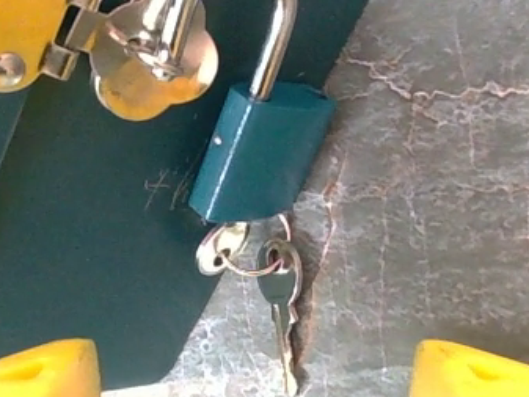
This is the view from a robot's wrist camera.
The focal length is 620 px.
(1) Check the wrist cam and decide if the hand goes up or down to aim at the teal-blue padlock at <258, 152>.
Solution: Up
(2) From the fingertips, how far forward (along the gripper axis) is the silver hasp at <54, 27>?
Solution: 1.5 cm
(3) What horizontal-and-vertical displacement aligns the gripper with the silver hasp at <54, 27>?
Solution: 2.9 cm to the left, 4.9 cm up
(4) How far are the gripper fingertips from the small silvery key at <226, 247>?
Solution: 3.6 cm
